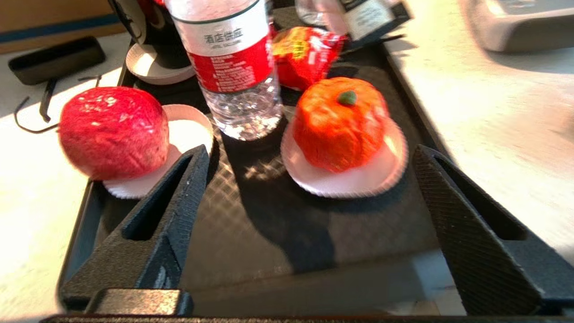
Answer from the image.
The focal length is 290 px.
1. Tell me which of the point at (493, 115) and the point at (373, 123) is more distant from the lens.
The point at (493, 115)
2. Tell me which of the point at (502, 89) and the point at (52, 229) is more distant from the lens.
The point at (502, 89)
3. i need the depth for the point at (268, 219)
About 23.7 cm
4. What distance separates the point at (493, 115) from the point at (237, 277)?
About 27.8 cm
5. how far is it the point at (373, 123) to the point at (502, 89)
About 18.2 cm
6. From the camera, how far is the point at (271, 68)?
About 24.4 cm
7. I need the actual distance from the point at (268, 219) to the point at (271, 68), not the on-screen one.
About 12.6 cm
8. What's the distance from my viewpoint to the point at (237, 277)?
About 21.3 cm
